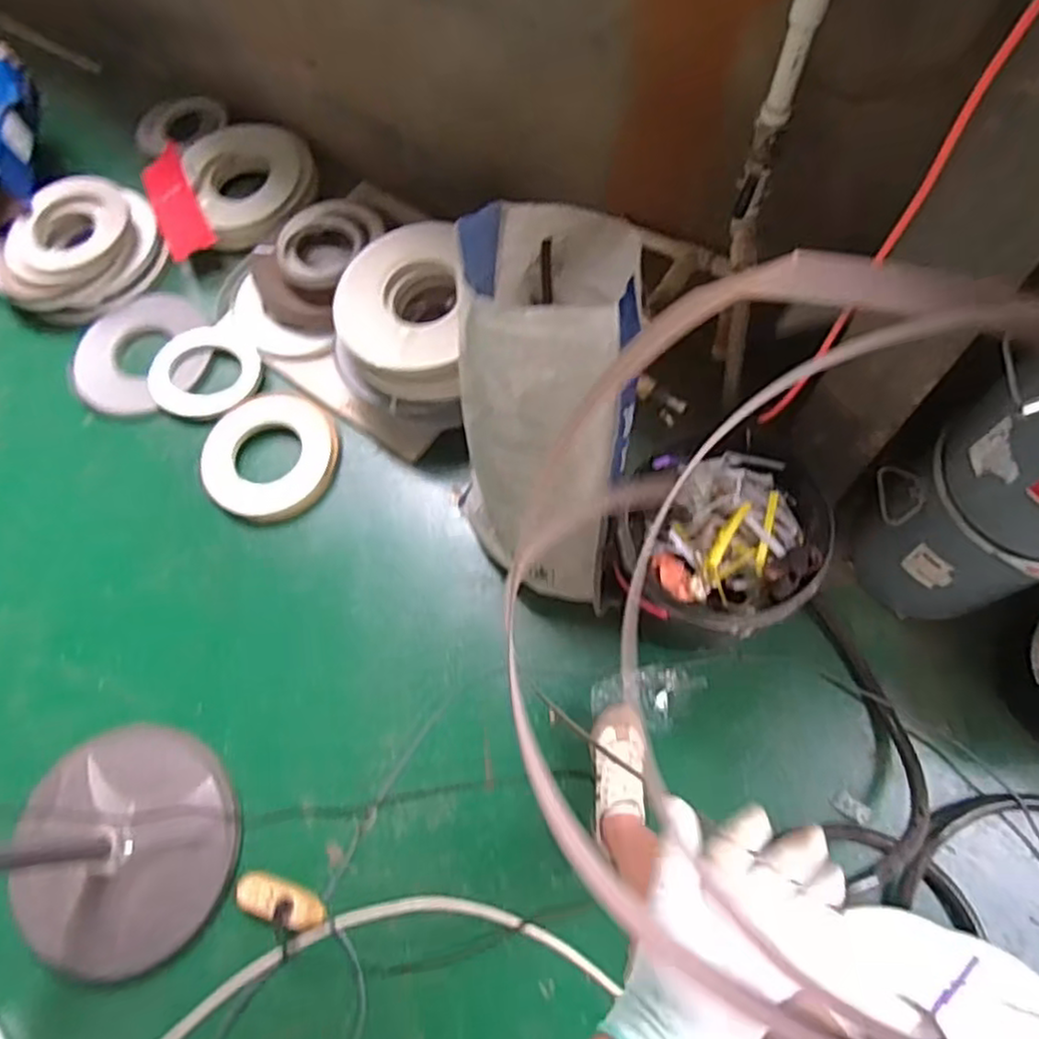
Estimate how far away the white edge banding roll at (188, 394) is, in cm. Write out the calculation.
Edges: (147, 373), (262, 373)
True size ≈ 27.9 cm
Size in pixels = 262 − 147 = 115 px
Focal length ≈ 700 px
Depth = focal length × true size ÷ size in pixels = 700 × 27.9 ÷ 115 = 169.8 cm
